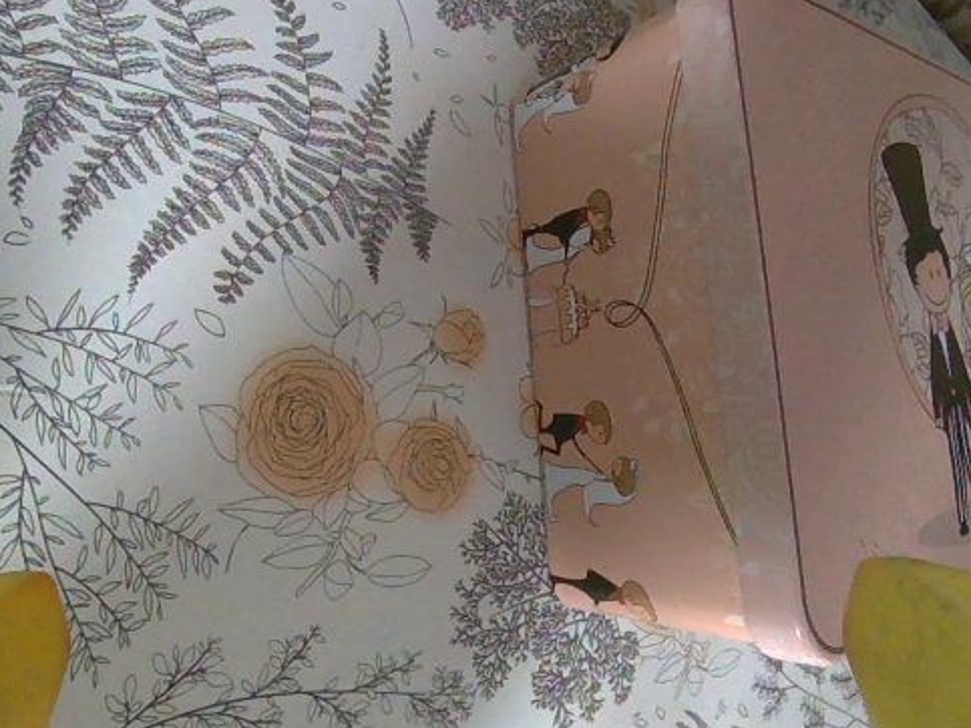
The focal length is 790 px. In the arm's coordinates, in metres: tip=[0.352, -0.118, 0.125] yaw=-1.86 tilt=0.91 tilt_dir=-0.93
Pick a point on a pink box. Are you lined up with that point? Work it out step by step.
Pink box: pixel (795, 296)
Spot straight below the gripper: (160, 560)
Error right in the image ≈ 0.125 m
Error up in the image ≈ 0.061 m
Image right, in the arm's axes = (cos(yaw), sin(yaw)) = (cos(-1.86), sin(-1.86)) = (-0.285, -0.958)
Image up, in the arm's axes = (-sin(yaw), cos(yaw)) = (0.958, -0.285)
Move = error right * image right + error up * image up = 0.125 * (-0.285, -0.958) + 0.061 * (0.958, -0.285) = (0.023, -0.137) m
Goal = tip + move = (0.352, -0.118) + (0.023, -0.137) = (0.375, -0.255) m
Length of the move = sqrt(0.023^2 + (-0.137)^2) = 0.139 m
Lined up (within 0.02 m)? 0.139 >= 0.02, so no
